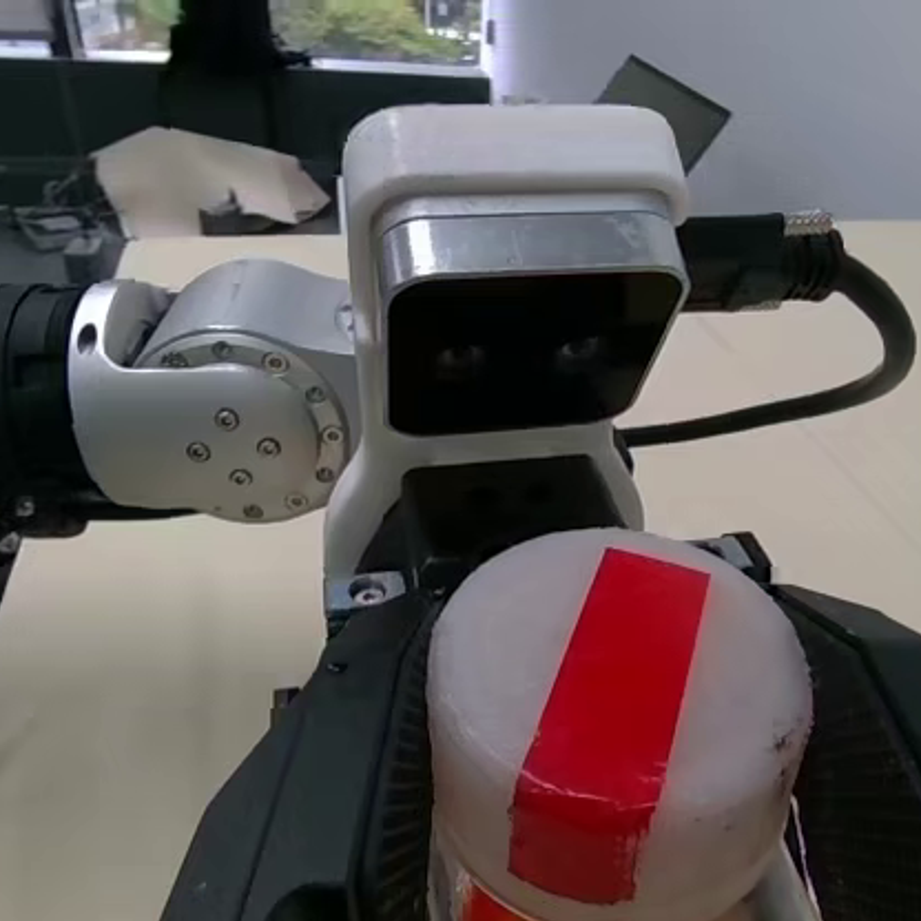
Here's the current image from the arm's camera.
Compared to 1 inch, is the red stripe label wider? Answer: no
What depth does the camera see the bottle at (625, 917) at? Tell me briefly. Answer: Approximately 3 inches.
